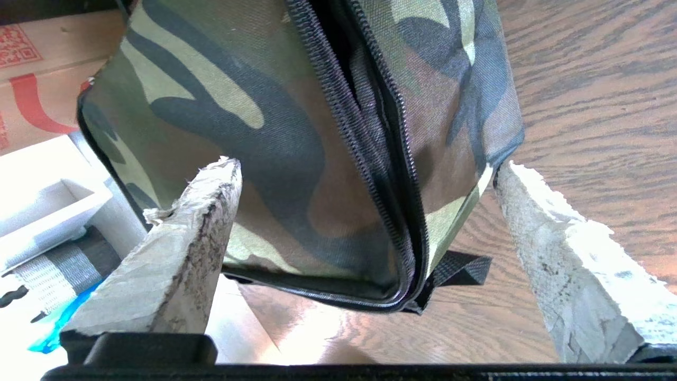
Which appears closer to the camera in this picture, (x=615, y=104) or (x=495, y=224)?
(x=615, y=104)

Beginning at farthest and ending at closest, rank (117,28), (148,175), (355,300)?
(117,28) > (148,175) > (355,300)

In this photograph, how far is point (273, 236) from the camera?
0.741ft

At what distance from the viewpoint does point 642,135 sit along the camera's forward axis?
21.0 centimetres

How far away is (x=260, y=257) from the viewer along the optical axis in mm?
246

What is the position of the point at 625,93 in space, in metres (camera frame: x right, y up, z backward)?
(0.175, 0.061, -0.206)

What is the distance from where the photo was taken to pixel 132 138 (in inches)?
10.61

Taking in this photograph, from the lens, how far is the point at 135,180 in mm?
302

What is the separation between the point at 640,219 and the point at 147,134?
14.10 inches

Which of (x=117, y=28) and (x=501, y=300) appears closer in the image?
(x=501, y=300)

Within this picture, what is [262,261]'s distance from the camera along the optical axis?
24.8cm

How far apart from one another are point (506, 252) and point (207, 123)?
0.892 ft

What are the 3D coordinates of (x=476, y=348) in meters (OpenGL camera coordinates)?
(0.160, -0.181, -0.394)

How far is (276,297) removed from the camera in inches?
26.82

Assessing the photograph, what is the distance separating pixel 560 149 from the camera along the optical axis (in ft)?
0.797

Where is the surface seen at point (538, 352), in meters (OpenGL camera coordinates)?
(0.200, -0.159, -0.340)

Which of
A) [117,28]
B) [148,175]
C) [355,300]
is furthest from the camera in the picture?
[117,28]

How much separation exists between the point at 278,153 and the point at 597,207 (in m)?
0.232

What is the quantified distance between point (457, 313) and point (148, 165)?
1.140 ft

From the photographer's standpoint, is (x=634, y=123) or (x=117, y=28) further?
(x=117, y=28)

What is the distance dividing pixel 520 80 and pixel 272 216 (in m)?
0.194

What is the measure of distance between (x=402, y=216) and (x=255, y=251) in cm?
13.1

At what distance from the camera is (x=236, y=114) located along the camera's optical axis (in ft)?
0.589
